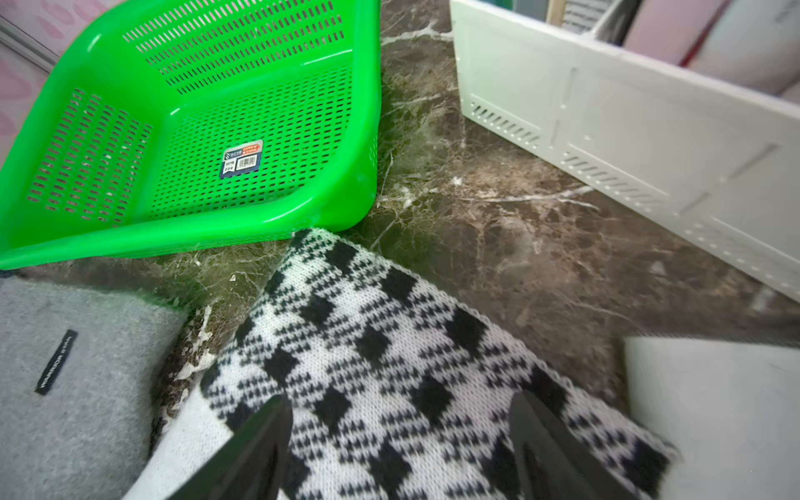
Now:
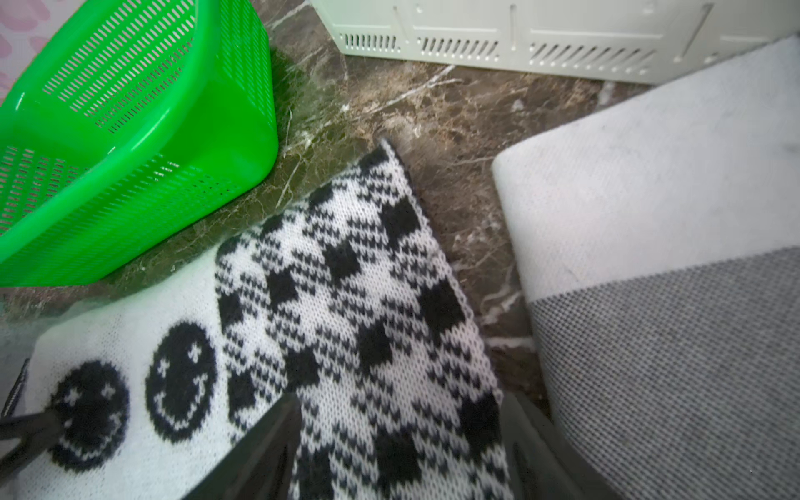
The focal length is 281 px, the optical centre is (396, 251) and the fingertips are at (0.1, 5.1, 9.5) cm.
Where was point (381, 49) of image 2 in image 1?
[514, 136]
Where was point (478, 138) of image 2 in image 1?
[607, 286]
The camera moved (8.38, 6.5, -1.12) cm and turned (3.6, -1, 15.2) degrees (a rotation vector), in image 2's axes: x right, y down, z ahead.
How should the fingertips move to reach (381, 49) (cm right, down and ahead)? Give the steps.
Match in image 1: (514, 136)
Lens distortion: small
Corrected for the turn = (514, 136) rotated by (-3.6, 1, -15.2) degrees = (485, 129)
Disparity in x = 485 − 381 = 104 px
Pixels from centre = 485 − 396 = 89 px
Depth = (focal length × move right − pixels from centre × move ahead) / disparity = (281 × 8.38 − 89 × (-1.12)) / 104 = (2354.78 − (-99.68)) / 104 = 2454.46 / 104 = 23.6 cm
Right of the camera ≈ -1.3 cm
Down from the camera ≈ -15.9 cm
From the fingertips = (right, down, depth) − fingertips = (-1.3, -15.9, 23.6) − (0.1, 5.1, 9.5) = (-1.4, -21.0, 14.1) cm
Between the fingers? no
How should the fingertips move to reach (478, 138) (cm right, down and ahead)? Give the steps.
Match in image 1: (607, 286)
Lens distortion: small
Corrected for the turn = (607, 286) rotated by (-3.6, 1, -15.2) degrees = (620, 246)
Disparity in x = 620 − 478 = 142 px
Pixels from centre = 620 − 396 = 224 px
Depth = (focal length × move right − pixels from centre × move ahead) / disparity = (281 × 8.38 − 224 × (-1.12)) / 142 = (2354.78 − (-250.88)) / 142 = 2605.66 / 142 = 18.3 cm
Right of the camera ≈ 5.4 cm
Down from the camera ≈ -6.8 cm
From the fingertips = (right, down, depth) − fingertips = (5.4, -6.8, 18.3) − (0.1, 5.1, 9.5) = (5.3, -11.9, 8.8) cm
Between the fingers? no
